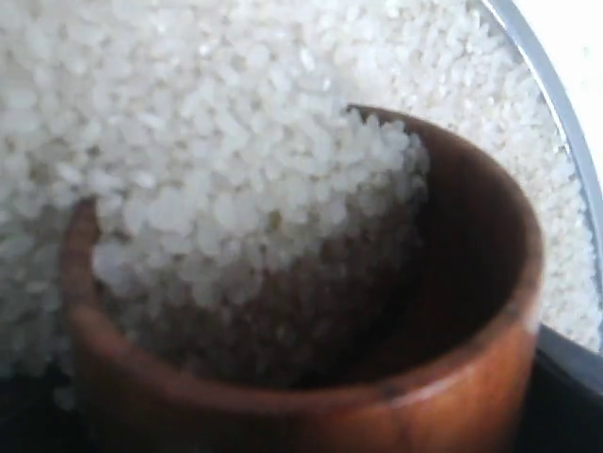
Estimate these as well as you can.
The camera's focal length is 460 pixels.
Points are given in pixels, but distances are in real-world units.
The distance from the point at (546, 368) to the point at (152, 235) is 6.8 centimetres.
Measured from the camera, the point at (152, 235) is 8.0 centimetres away.
The point at (159, 239) sits 8.0 centimetres from the camera.
The camera is separated from the point at (546, 368) by 7.5 centimetres.
